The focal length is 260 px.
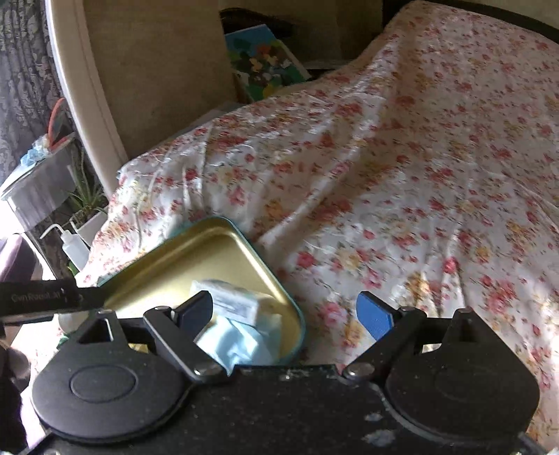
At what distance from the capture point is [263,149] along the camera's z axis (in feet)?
1.235

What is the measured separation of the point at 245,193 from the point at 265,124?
0.179m

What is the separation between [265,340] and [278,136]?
0.304m

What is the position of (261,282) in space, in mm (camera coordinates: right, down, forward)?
(-29, 60, 297)

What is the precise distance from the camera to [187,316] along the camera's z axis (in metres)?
0.101

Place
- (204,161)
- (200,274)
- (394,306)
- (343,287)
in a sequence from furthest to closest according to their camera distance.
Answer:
1. (204,161)
2. (200,274)
3. (343,287)
4. (394,306)

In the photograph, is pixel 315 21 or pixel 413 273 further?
pixel 315 21

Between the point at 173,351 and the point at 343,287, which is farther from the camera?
the point at 343,287

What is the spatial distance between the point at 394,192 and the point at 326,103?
0.891ft

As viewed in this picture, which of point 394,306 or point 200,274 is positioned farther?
point 200,274

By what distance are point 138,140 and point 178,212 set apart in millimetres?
271

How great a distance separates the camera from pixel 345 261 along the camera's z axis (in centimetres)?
30.3

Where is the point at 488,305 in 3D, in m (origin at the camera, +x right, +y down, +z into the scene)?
(0.226, 0.085, 0.219)

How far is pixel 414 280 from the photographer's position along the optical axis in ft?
0.871

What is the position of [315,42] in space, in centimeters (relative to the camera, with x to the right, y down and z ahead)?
(12.3, -80.0, 90.5)

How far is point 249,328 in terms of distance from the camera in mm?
230

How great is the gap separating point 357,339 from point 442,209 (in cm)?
22.5

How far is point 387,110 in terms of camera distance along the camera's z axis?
436mm

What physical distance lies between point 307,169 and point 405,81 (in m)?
0.390

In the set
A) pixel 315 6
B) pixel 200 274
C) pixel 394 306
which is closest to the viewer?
pixel 394 306

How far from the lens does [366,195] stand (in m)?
0.379

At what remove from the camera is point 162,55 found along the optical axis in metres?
0.426

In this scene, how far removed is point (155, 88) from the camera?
450mm
